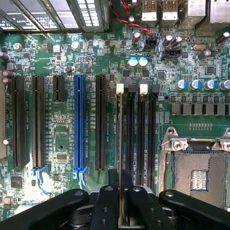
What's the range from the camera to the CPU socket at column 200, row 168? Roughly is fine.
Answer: around 18 cm
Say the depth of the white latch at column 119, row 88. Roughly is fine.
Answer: around 17 cm
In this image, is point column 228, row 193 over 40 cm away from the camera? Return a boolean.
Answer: false
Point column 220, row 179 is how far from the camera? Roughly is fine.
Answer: around 18 cm
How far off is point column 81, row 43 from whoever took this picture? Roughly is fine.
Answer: around 18 cm
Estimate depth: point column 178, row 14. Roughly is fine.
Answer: around 17 cm
